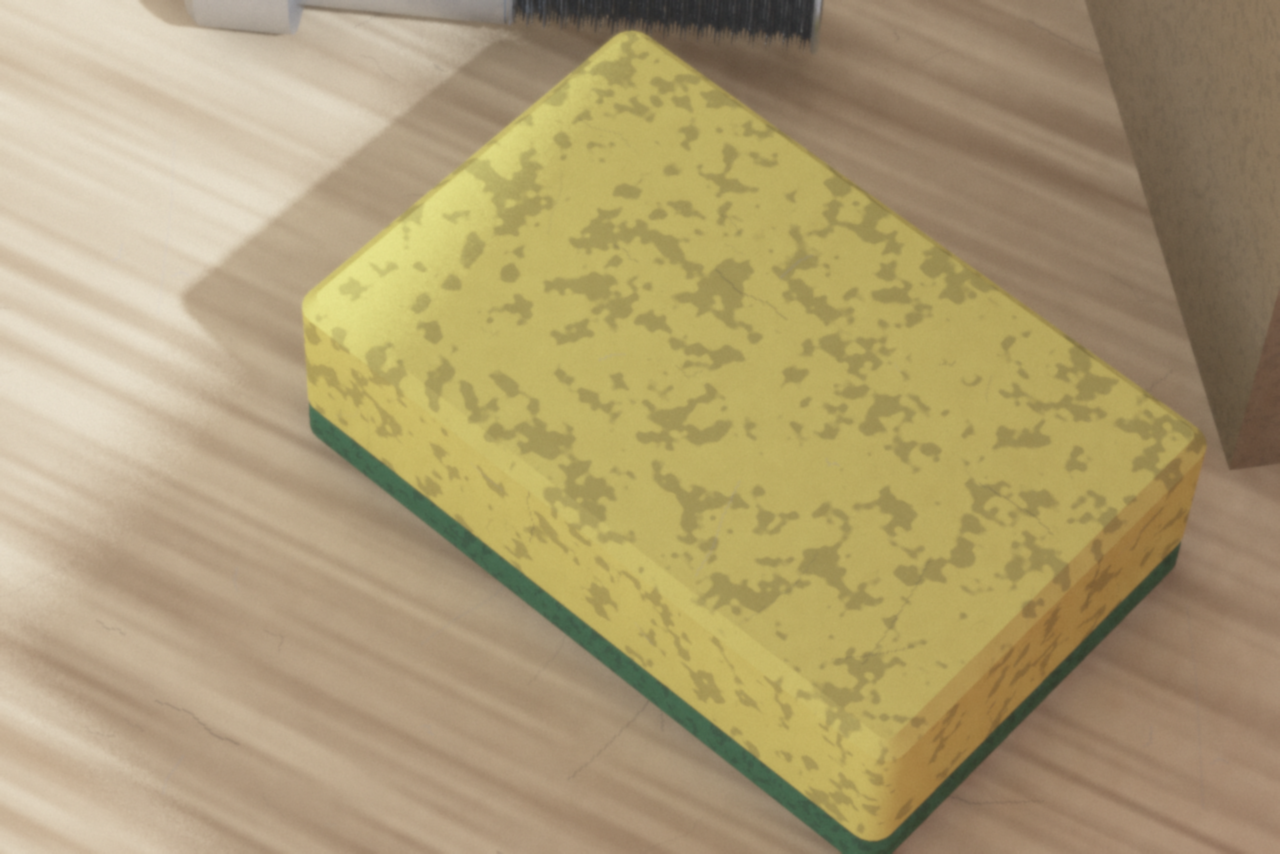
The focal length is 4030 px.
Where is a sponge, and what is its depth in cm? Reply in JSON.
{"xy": [750, 439], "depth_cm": 53.0}
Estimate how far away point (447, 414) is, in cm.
53.2
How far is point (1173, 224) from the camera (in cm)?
58.0
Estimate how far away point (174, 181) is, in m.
0.590
